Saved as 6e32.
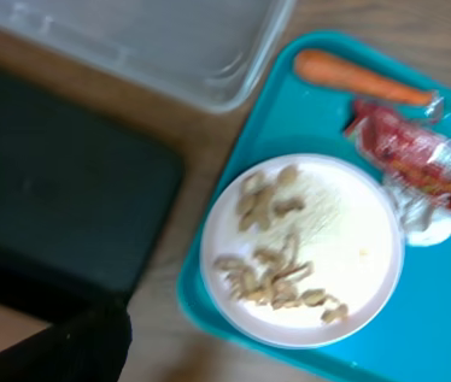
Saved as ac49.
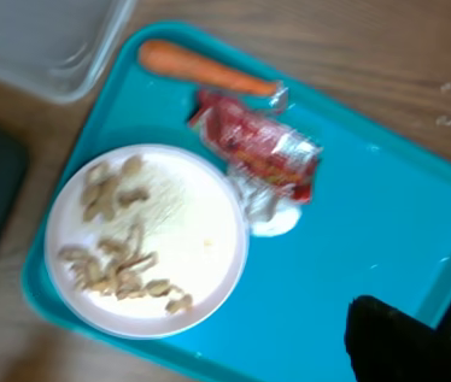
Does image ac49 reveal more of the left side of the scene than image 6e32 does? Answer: no
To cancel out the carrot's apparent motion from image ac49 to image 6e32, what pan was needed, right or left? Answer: right
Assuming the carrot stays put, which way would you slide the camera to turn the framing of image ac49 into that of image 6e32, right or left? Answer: left
